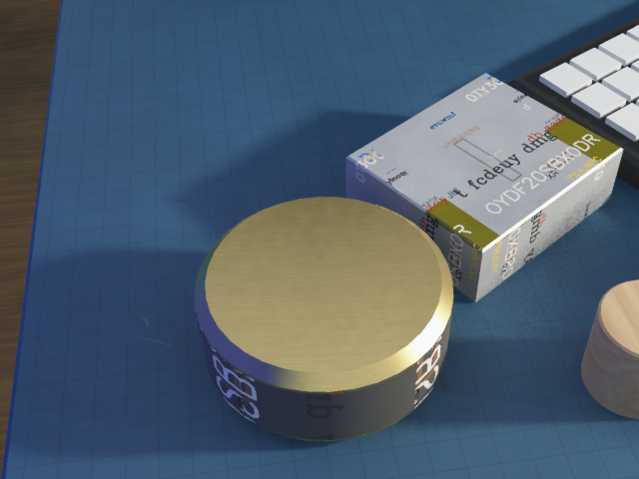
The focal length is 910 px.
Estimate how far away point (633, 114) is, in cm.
38.0
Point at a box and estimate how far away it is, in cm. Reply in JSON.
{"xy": [486, 179], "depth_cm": 33.7}
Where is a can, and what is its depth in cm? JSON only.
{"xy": [324, 317], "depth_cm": 28.3}
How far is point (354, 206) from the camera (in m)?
0.319
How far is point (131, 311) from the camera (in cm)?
33.3
